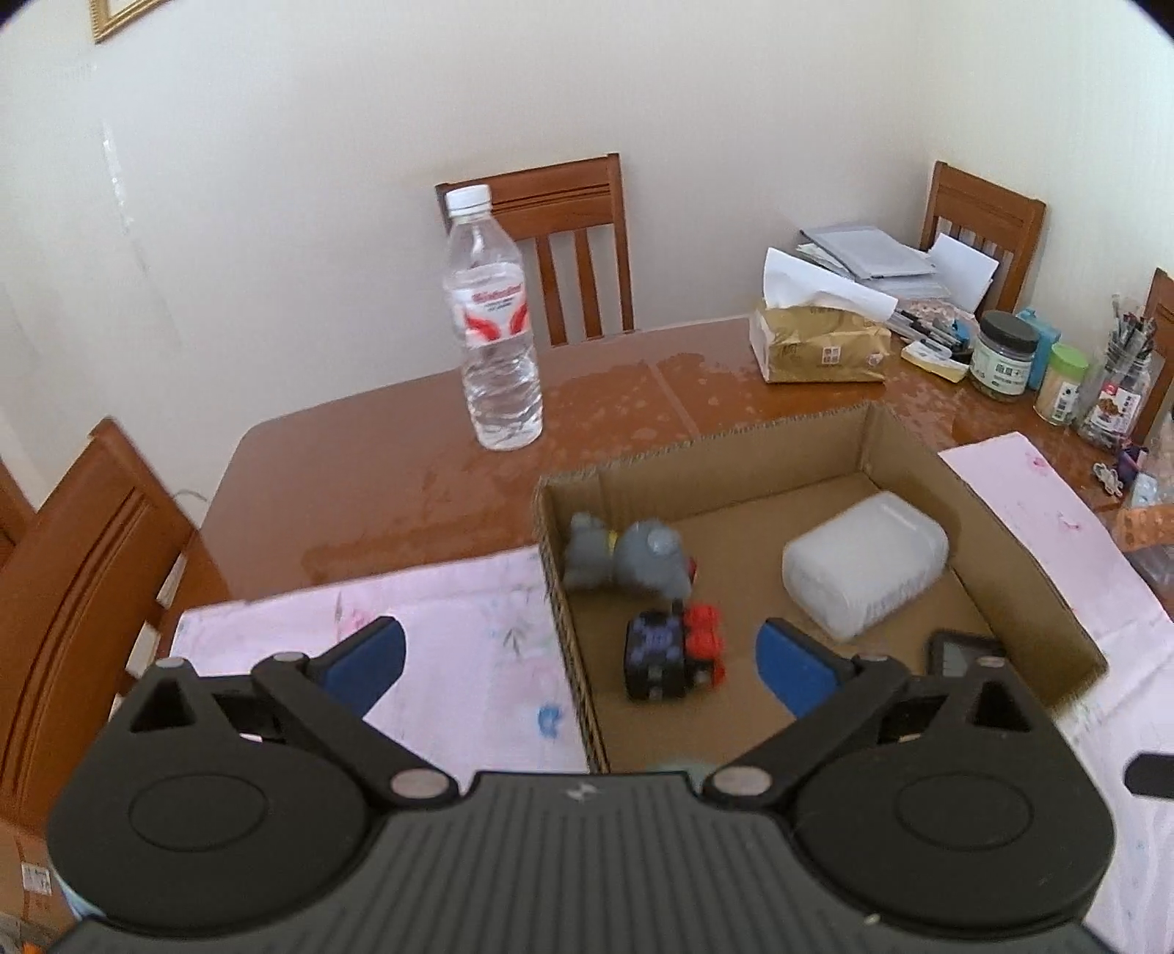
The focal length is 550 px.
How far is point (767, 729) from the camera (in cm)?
24.7
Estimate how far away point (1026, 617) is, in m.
0.224
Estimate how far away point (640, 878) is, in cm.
4.4
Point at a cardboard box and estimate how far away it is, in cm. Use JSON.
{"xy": [739, 494], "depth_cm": 36.9}
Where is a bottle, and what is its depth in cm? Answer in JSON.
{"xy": [483, 269], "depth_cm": 37.5}
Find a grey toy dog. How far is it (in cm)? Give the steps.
Pixel: (646, 558)
Opposite edges: (565, 550), (693, 562)
Size in pixels = sqrt((693 - 565)^2 + (562 - 550)^2) = 129 px
Actual size ≈ 7.2 cm
Distance = focal length * actual size / size in pixels = 550 * 7.2 / 129 = 30.7 cm
